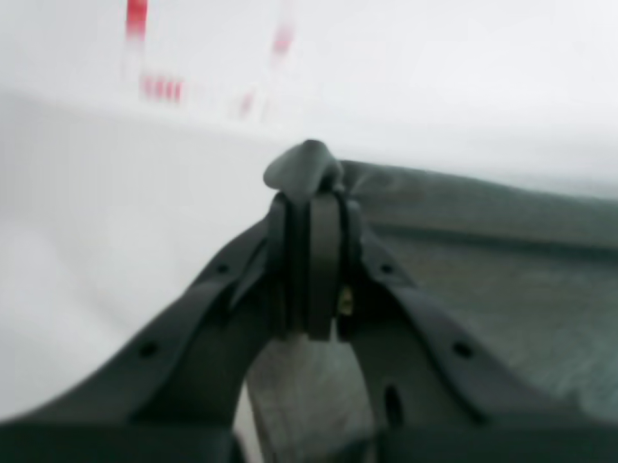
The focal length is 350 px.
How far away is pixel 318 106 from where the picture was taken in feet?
0.694

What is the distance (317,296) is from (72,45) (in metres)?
0.206

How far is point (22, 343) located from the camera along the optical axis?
19.9 centimetres

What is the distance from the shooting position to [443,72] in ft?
0.711

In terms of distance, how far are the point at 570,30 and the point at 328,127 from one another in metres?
0.171

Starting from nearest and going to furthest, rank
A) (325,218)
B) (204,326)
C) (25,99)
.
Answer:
(204,326) < (325,218) < (25,99)

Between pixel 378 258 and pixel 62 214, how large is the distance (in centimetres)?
19.3

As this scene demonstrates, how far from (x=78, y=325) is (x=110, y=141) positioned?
0.108 metres

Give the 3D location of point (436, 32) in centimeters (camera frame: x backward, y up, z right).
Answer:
(-21.6, 12.3, 7.9)

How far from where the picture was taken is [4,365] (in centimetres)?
19.7

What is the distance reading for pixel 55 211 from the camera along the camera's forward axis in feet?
0.651

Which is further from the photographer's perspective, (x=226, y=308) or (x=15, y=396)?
(x=15, y=396)

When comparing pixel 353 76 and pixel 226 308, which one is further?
pixel 353 76

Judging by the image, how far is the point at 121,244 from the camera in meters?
0.205

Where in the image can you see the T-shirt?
(535,257)

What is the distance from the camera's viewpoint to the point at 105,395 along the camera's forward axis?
2.04 inches

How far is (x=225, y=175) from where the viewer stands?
0.684 feet

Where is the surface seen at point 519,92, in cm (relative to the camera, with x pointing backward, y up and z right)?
(-22.0, 8.8, 13.3)
